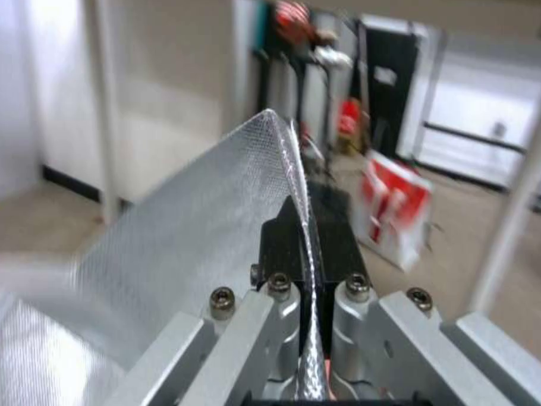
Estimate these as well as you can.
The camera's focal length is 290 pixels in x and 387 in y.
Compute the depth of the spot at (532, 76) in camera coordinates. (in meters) 2.23
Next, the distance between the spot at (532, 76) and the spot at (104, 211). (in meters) 3.04
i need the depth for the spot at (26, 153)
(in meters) 1.29
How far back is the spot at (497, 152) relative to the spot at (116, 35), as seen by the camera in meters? 1.37
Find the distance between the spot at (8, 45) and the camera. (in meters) 1.14
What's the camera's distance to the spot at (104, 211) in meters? 1.17
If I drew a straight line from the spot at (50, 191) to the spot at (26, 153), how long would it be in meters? 0.18
